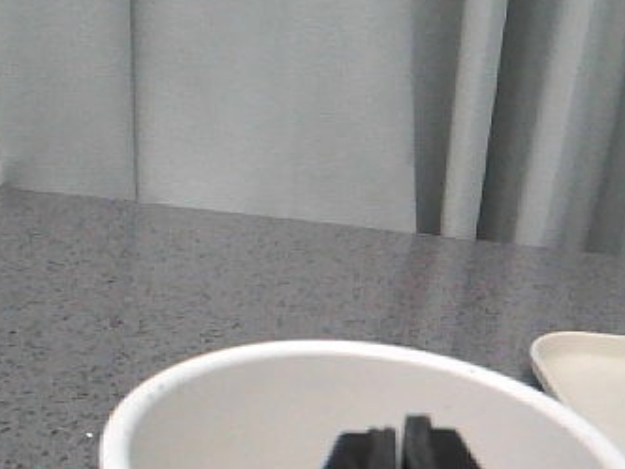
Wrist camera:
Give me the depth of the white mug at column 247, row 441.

It's about 19.5 centimetres away.

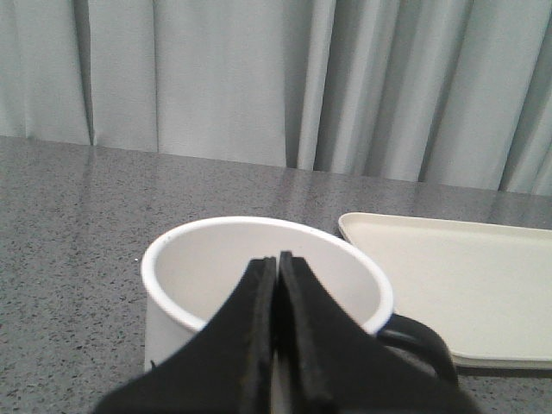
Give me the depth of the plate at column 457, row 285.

It's about 35.2 centimetres away.

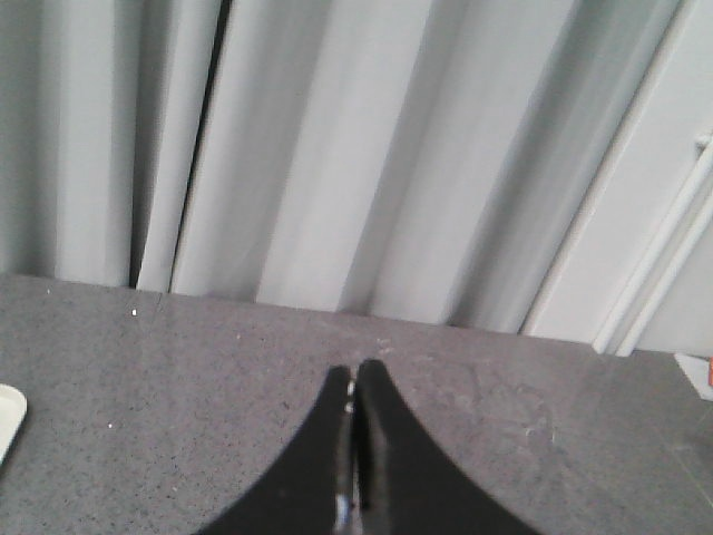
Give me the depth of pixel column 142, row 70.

It's about 62.8 centimetres away.

